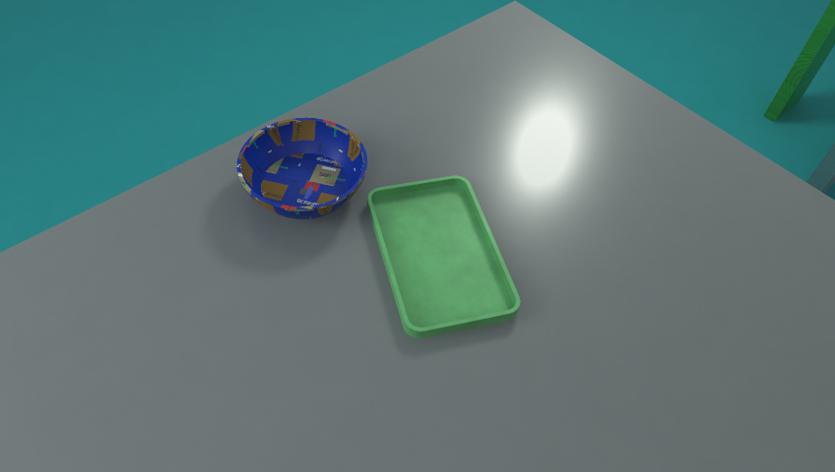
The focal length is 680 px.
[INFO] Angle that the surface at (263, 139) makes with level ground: 72°
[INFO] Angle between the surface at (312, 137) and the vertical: 28°
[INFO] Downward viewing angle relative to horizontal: 51°
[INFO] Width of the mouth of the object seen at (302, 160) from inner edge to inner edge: 13.9 cm
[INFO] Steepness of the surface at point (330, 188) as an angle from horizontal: 0°
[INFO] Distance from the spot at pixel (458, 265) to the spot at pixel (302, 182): 21.4 cm
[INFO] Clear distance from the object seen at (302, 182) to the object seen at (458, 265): 1.4 cm
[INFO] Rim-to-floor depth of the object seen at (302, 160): 3.8 cm
